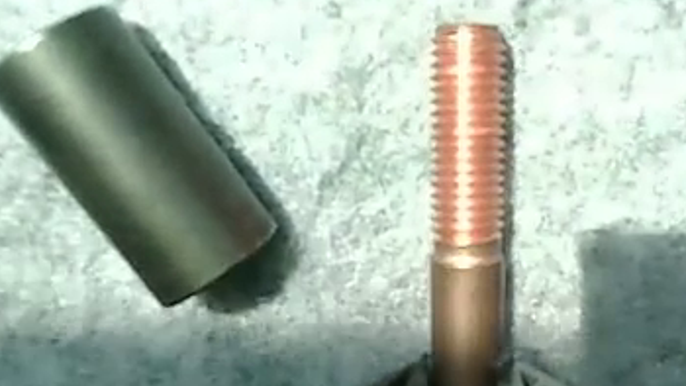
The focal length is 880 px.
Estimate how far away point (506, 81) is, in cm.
12.0
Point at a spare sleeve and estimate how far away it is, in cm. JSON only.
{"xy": [136, 183], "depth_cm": 10.6}
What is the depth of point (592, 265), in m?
0.127
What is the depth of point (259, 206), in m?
0.116
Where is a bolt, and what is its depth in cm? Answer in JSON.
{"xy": [469, 224], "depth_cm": 11.8}
